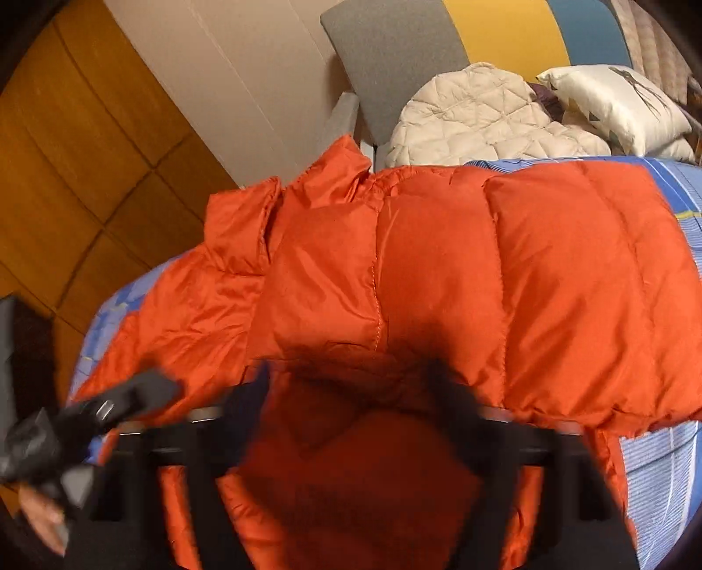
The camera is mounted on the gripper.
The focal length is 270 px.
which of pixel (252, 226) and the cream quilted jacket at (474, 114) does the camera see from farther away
The cream quilted jacket at (474, 114)
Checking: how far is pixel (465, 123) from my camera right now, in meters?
0.495 meters
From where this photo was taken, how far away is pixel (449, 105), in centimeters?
49.2 centimeters
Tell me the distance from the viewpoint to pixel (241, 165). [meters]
1.341 meters
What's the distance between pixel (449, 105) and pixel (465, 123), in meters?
0.059 meters
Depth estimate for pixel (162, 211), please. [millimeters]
989 millimeters
